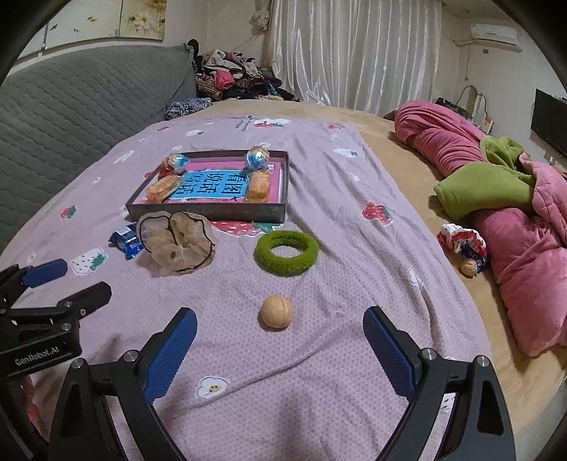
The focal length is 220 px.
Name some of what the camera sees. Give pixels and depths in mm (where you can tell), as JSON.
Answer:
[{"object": "walnut", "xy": [275, 312], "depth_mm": 206}, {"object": "rolled pink quilt", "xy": [524, 255]}, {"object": "green fuzzy ring", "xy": [286, 253]}]

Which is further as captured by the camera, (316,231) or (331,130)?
(331,130)

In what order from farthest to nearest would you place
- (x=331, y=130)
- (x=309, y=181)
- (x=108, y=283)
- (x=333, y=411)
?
(x=331, y=130)
(x=309, y=181)
(x=108, y=283)
(x=333, y=411)

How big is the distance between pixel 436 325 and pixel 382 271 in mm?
106

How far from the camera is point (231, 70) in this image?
55.25 inches

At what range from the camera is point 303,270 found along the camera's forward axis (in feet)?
0.861

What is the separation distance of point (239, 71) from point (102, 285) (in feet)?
6.824

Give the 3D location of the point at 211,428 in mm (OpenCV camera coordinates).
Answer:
(-61, 156, 132)

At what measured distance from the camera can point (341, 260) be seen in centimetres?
27.3

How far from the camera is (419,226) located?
35.0cm

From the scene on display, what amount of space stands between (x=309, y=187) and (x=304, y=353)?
31.7 centimetres

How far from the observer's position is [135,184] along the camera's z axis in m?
0.423

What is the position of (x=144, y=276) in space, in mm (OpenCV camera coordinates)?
(-181, 38, 246)

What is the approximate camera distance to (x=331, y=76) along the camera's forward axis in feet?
6.100

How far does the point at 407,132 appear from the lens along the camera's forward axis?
0.686 meters

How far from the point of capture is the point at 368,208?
1.205 feet

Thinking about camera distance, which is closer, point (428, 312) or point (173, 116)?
point (428, 312)

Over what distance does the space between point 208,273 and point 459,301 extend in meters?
0.345
